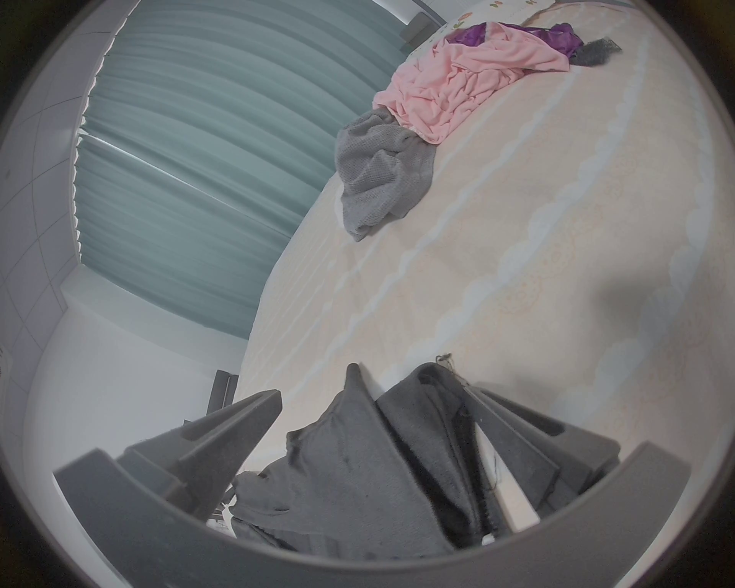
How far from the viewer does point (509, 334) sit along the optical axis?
0.09 metres

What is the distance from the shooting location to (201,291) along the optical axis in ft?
5.76

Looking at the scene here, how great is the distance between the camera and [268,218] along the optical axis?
1.40m

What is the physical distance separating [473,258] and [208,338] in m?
2.82

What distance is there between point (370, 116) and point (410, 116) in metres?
0.05

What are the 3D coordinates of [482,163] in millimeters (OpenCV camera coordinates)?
(106, -120, 146)

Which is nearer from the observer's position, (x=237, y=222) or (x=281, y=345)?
(x=281, y=345)

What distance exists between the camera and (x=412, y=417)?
99 millimetres

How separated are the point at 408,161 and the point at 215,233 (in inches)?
71.46

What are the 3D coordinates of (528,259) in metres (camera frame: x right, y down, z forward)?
(0.091, -0.019, 0.093)

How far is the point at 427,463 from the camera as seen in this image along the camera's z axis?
0.08m

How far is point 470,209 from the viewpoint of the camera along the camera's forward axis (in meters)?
0.14

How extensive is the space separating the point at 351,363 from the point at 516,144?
0.25 meters

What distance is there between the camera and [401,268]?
18.1 centimetres

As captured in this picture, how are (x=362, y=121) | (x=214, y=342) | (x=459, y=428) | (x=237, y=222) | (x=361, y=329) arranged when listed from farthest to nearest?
(x=214, y=342) → (x=237, y=222) → (x=362, y=121) → (x=361, y=329) → (x=459, y=428)

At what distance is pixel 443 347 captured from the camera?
4.60 inches

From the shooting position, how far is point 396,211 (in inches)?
8.42

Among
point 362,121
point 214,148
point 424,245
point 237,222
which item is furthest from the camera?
point 237,222

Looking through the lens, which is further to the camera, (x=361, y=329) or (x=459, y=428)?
(x=361, y=329)

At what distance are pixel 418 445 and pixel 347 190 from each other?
0.28 m

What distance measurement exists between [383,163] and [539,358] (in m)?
0.24

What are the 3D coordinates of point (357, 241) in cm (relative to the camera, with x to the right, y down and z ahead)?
(-1.4, -7.6, 28.4)

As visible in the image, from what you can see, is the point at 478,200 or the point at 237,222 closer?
the point at 478,200
